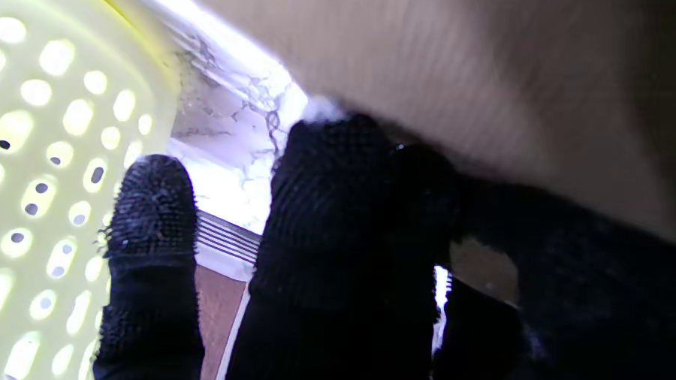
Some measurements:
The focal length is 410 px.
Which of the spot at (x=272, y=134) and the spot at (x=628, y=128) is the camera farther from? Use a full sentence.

Of the two, the spot at (x=272, y=134) and the spot at (x=628, y=128), the farther is the spot at (x=272, y=134).

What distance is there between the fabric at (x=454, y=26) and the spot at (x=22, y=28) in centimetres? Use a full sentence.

The fabric at (x=454, y=26) and the spot at (x=22, y=28) are 17.0 centimeters apart.

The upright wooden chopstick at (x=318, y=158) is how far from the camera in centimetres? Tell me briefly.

I can't see the upright wooden chopstick here.

